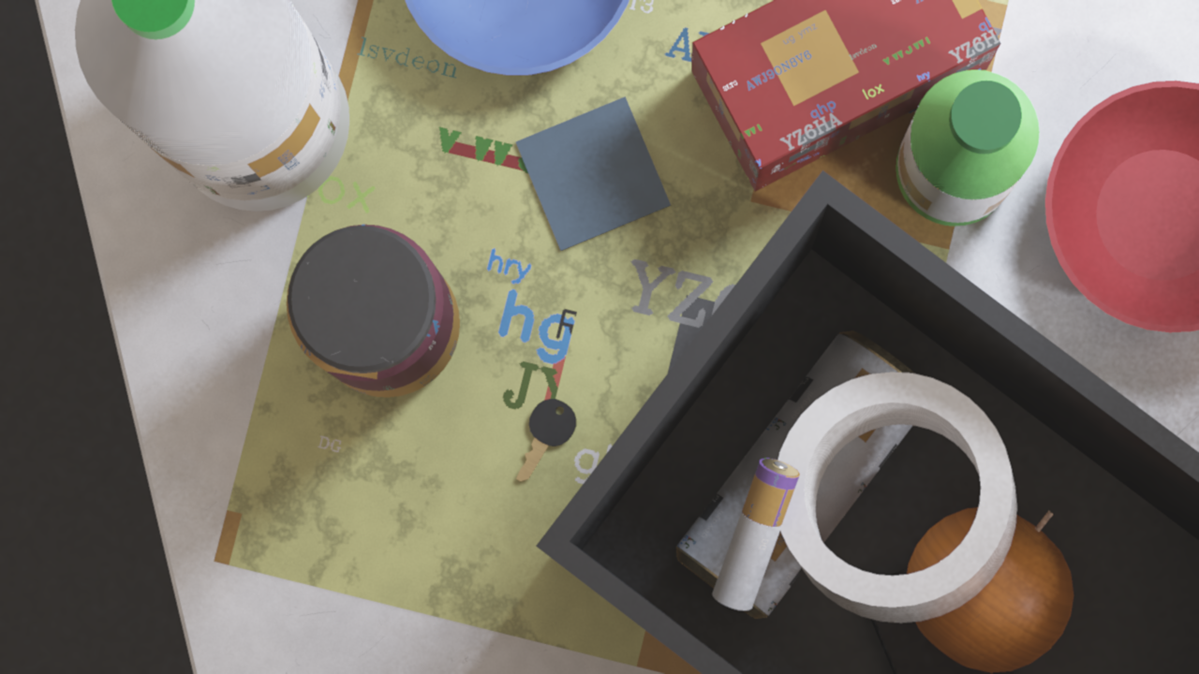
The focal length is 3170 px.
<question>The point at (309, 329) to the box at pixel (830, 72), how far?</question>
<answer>Roughly 0.27 m.</answer>
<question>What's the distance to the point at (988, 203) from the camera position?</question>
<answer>1.44 m, roughly.</answer>
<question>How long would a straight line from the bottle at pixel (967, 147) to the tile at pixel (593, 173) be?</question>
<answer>Looks like 0.22 m.</answer>
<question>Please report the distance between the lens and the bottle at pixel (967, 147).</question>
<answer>The bottle at pixel (967, 147) sits about 1.36 m away.</answer>
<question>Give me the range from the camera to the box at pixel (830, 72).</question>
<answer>The camera is 1.44 m from the box at pixel (830, 72).</answer>
